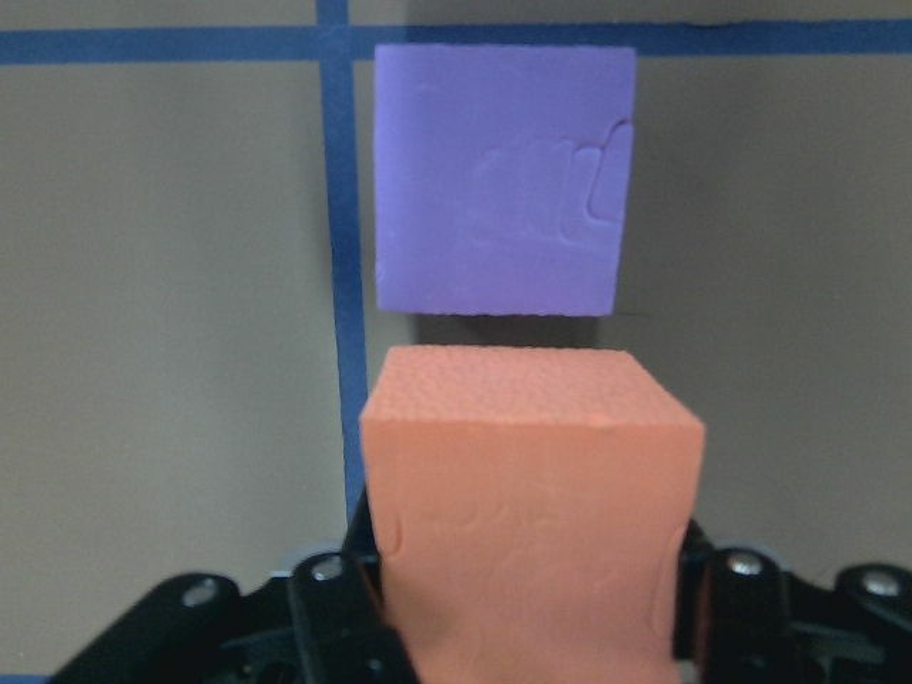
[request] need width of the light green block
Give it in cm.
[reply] No light green block in this image.
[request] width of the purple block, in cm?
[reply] 5.7 cm.
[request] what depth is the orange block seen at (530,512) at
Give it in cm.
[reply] 11.7 cm.
